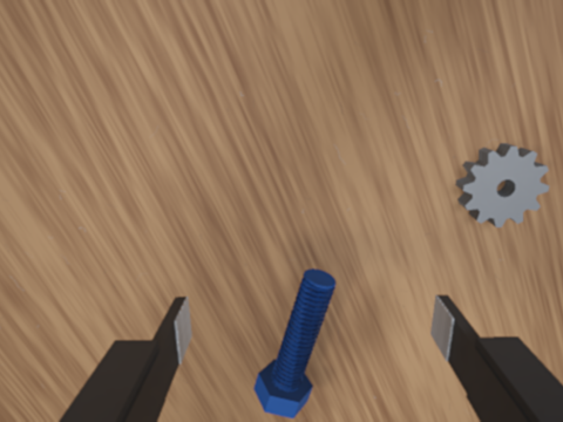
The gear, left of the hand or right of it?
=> right
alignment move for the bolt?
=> left by 0.6 cm; down by 4.8 cm
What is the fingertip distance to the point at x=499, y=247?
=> roughly 12.7 cm
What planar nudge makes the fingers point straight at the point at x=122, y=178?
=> left by 10.4 cm; up by 4.8 cm
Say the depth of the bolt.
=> roughly 22.0 cm
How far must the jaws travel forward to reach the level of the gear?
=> roughly 4.7 cm
